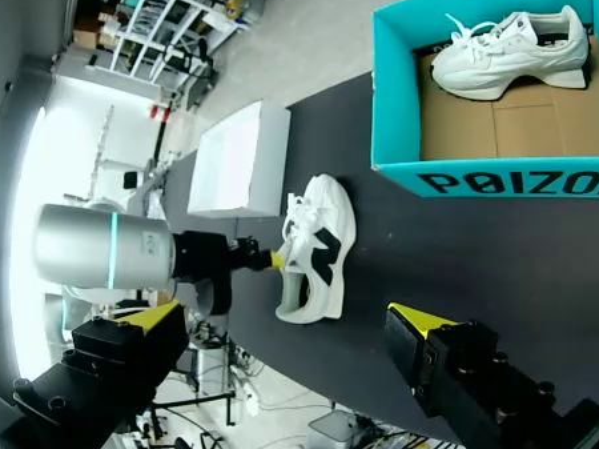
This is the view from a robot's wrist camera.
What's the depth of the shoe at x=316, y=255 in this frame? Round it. About 50 cm
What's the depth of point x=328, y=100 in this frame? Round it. About 63 cm
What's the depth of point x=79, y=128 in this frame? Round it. About 345 cm
